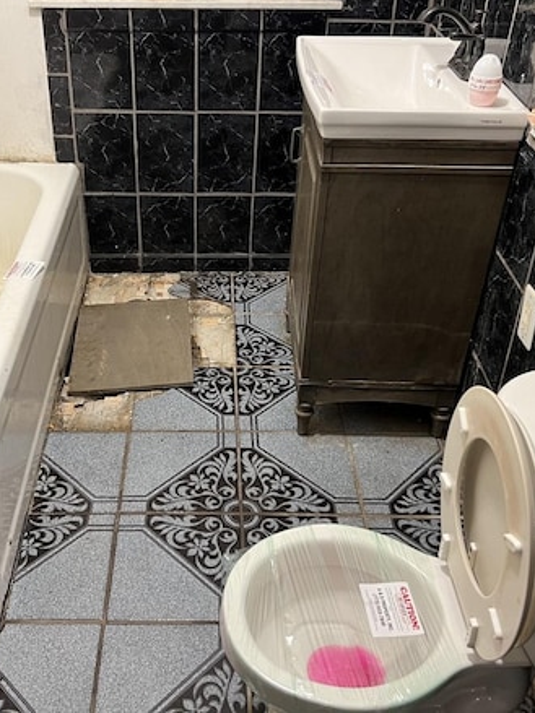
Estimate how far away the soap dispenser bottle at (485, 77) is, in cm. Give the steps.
Endpoints: (488, 53), (482, 107)
Actual span ~ 11.5 cm
Span in pixels = sqrt((488 - 482)**2 + (107 - 53)**2) = 54 px
Focal length ~ 780 px
Distance from the camera = focal length * actual span / span in pixels = 780 * 11.5 / 54 = 166.1 cm
